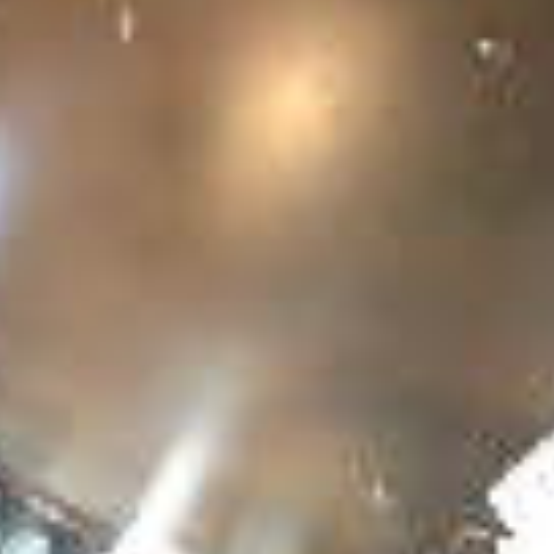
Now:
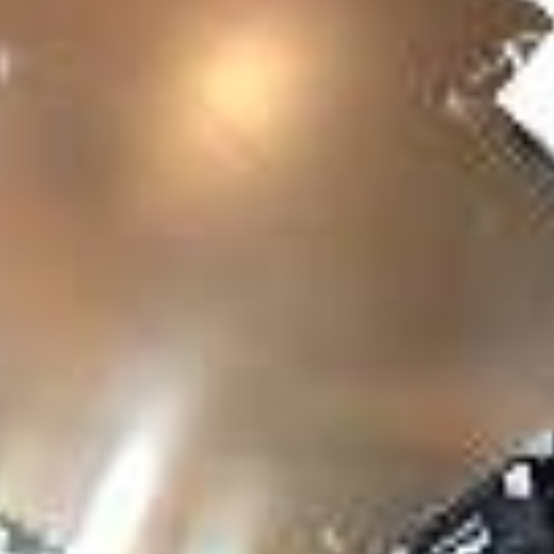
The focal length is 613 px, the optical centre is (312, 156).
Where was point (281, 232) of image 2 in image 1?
[361, 213]
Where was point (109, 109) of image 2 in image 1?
[210, 95]
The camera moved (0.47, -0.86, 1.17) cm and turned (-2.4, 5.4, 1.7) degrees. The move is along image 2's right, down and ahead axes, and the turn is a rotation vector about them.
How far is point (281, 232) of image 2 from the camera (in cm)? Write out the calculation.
In image 1: (361, 213)
Lens distortion: small
Corrected for the turn = (361, 213) rotated by (2.4, -5.4, -1.7) degrees = (304, 186)
Parallax in y = 186 - 232 = -46 px
Pixels from centre = 186 - 156 = 30 px
Depth = (focal length * move down - pixels from centre * move ahead) / parallax = (613 * (-0.86) - 30 * 1.17) / (-46) = (-527.18 - 35.1) / (-46) = -562.28 / (-46) = 12.2 cm
